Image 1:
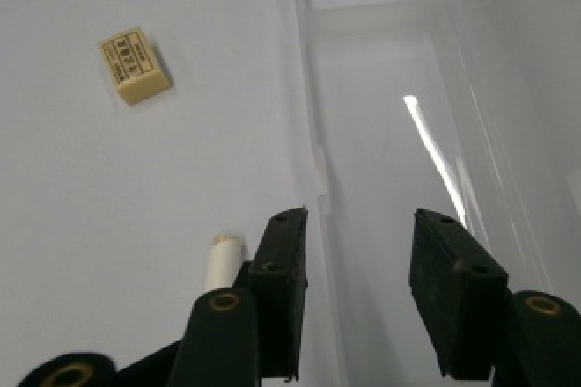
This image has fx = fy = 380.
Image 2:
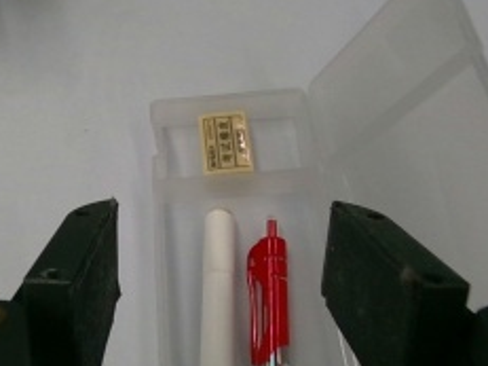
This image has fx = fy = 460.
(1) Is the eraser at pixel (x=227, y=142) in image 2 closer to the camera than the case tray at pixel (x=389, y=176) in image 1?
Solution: No
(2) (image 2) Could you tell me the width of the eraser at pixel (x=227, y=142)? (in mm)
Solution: 22
